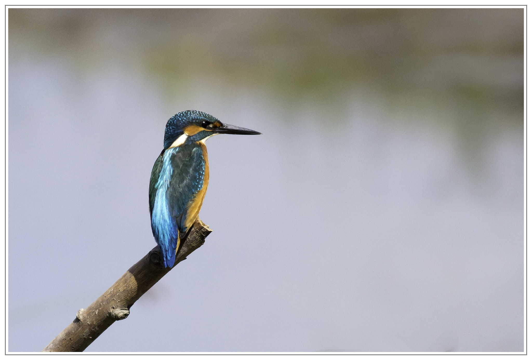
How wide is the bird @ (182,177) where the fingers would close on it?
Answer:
0.049 meters
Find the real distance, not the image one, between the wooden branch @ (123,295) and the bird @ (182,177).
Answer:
0.107 meters
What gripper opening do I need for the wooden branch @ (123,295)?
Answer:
0.022 meters
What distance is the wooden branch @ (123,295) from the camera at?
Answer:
0.368 meters
